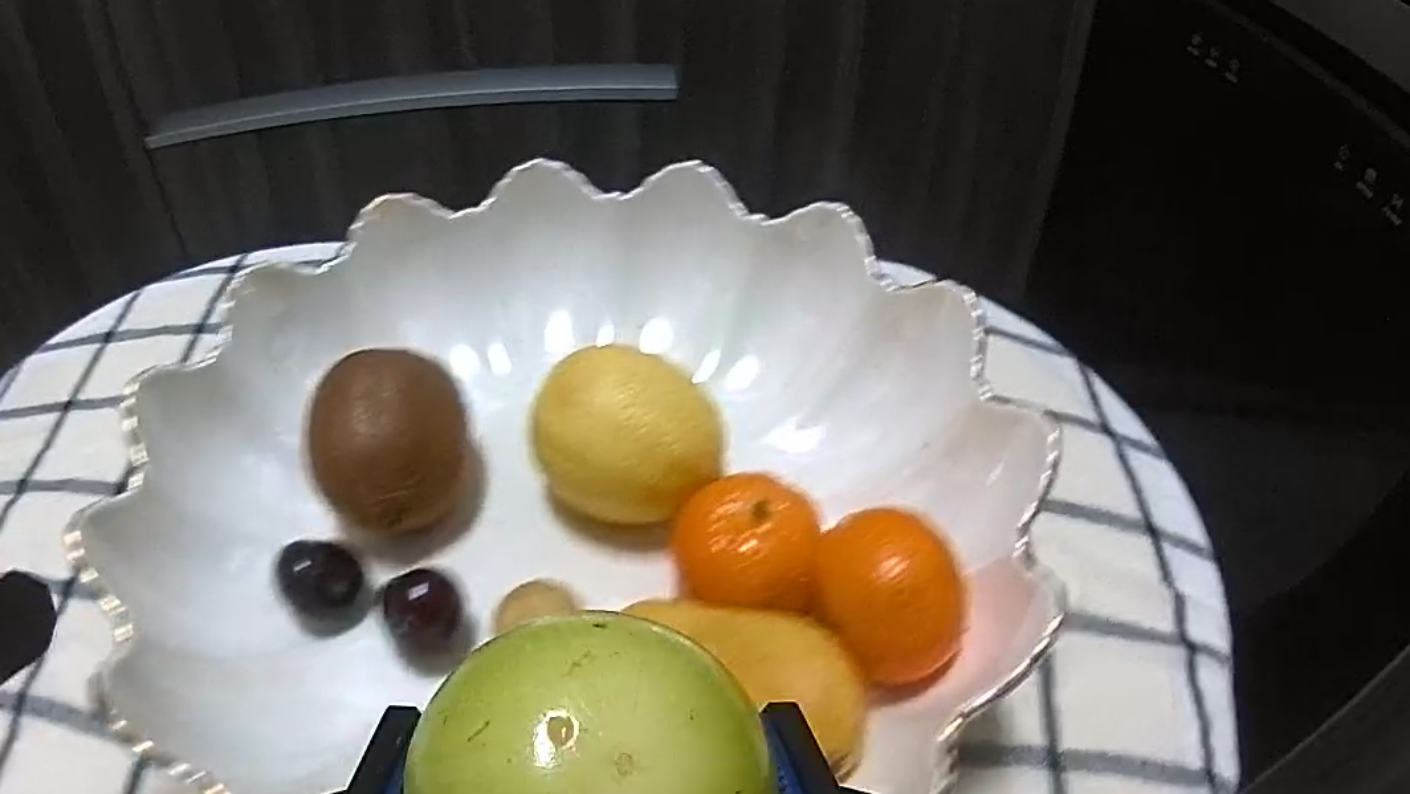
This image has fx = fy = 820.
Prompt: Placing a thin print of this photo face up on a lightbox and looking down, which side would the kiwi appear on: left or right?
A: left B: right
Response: A

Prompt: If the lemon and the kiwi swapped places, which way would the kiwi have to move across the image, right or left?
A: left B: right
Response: B

